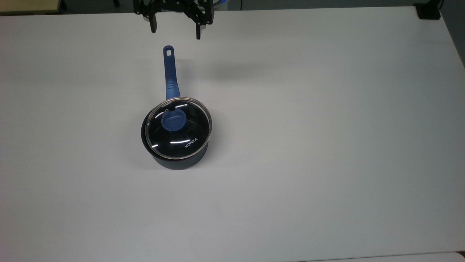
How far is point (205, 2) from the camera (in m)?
0.583
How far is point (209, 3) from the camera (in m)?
0.587
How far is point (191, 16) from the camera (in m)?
0.606
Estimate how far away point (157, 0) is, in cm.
59.1
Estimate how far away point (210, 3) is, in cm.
60.3
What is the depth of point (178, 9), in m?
0.605
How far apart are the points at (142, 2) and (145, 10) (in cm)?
1.8
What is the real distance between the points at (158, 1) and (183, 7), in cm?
4.6
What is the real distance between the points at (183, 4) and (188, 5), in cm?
1.2
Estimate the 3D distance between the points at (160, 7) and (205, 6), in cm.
8.4
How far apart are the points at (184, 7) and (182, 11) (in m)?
0.010
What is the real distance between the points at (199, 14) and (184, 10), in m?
0.041
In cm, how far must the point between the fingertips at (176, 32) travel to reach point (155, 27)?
4.3
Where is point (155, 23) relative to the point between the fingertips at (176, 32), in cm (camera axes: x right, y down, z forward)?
-4.1, -1.8, -0.6
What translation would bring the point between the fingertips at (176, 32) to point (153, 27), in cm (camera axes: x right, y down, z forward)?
-4.3, -0.6, -1.7
